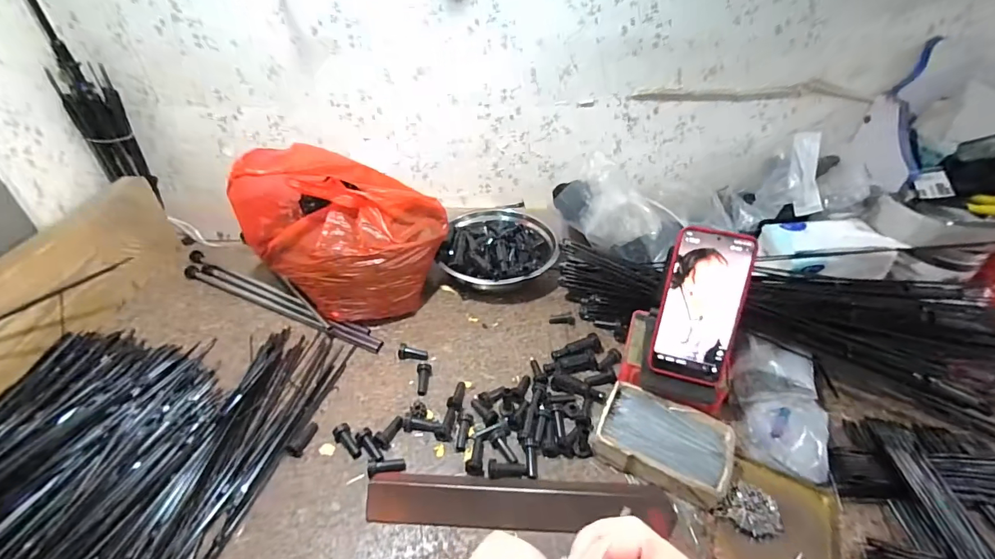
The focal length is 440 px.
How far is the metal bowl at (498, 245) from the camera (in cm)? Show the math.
Opposite edges: (437, 254), (559, 254)
Physical size across the line of sight ≈ 19.7 cm
Apparent size = 559 - 437 = 122 px
Depth = focal length × physical size / apparent size = 440 × 19.7 / 122 = 71.0 cm
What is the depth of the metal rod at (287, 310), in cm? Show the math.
Opposite edges: (188, 265), (383, 344)
Physical size across the line of sight ≈ 31.2 cm
Apparent size = √((383 - 188)² + (344 - 265)²) = 210 px
Depth = focal length × physical size / apparent size = 440 × 31.2 / 210 = 65.4 cm
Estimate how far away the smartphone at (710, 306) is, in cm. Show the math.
Opposite edges: (718, 229), (685, 381)
Physical size across the line of sight ≈ 16.7 cm
Apparent size = √((718 - 685)² + (381 - 229)²) = 156 px
Depth = focal length × physical size / apparent size = 440 × 16.7 / 156 = 47.1 cm
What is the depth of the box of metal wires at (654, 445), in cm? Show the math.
Opposite edges: (600, 416), (732, 476)
Physical size across the line of sight ≈ 15.5 cm
Apparent size = √((732 - 600)² + (476 - 416)²) = 145 px
Depth = focal length × physical size / apparent size = 440 × 15.5 / 145 = 47.0 cm
